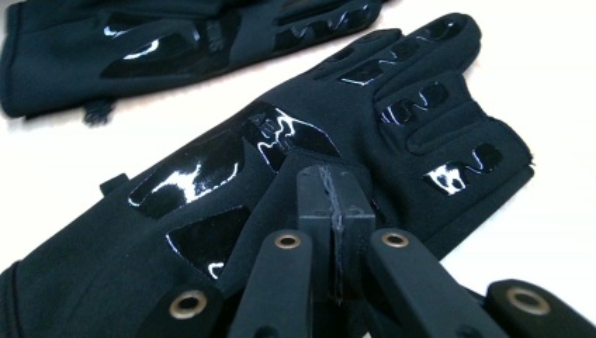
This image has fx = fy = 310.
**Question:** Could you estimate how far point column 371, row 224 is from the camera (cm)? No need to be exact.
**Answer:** ~8 centimeters.

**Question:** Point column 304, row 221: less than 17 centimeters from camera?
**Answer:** Yes.

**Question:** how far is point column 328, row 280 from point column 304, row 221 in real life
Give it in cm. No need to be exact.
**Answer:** ~2 centimeters.

